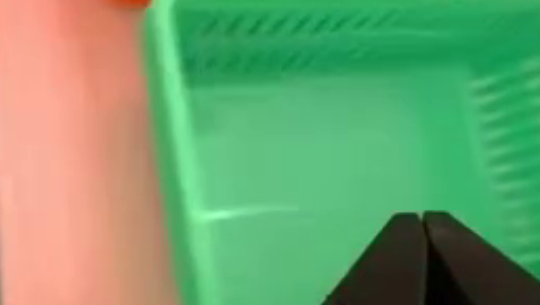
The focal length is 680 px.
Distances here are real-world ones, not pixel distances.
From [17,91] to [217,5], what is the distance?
7.3 centimetres

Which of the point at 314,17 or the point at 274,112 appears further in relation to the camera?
the point at 274,112

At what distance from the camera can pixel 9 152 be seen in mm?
215

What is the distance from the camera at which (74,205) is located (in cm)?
21.9

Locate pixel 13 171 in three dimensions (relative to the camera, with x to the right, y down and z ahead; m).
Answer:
(-0.076, 0.005, 0.214)

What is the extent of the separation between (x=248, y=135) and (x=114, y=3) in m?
0.064

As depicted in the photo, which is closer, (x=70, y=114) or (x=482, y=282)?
(x=482, y=282)

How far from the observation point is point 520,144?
0.246 meters

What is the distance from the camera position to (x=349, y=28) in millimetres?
222

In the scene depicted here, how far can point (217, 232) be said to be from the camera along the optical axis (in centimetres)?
23.2

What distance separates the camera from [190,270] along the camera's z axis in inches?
6.75

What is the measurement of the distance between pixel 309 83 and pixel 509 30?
0.252 feet

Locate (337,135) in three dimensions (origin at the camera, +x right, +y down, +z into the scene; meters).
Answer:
(0.026, -0.006, 0.253)

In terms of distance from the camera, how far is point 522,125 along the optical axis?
0.245 m

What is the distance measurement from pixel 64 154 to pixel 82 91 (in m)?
0.021

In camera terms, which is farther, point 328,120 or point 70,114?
point 328,120

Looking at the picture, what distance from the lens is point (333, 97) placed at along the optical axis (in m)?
0.255

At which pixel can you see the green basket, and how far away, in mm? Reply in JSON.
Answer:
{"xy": [391, 139], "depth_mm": 259}
